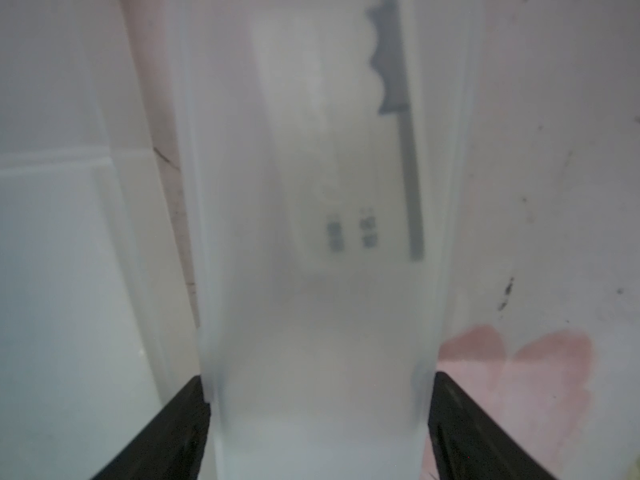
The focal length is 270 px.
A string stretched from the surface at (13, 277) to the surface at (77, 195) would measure 44 mm.
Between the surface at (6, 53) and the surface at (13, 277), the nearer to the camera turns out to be the surface at (6, 53).
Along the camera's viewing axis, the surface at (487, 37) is 78 mm out.
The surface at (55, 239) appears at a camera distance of 96 mm.
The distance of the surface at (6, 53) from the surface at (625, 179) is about 199 mm.
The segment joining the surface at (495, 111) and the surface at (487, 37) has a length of 20 mm.
